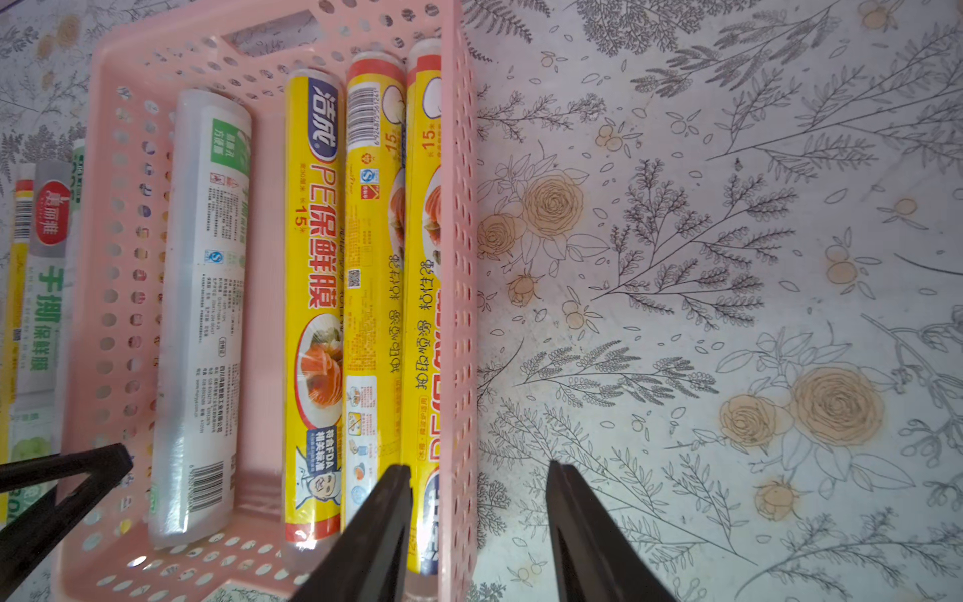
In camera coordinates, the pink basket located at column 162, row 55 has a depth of 23 cm.
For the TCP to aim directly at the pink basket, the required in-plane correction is 22 cm to the left and 12 cm up.
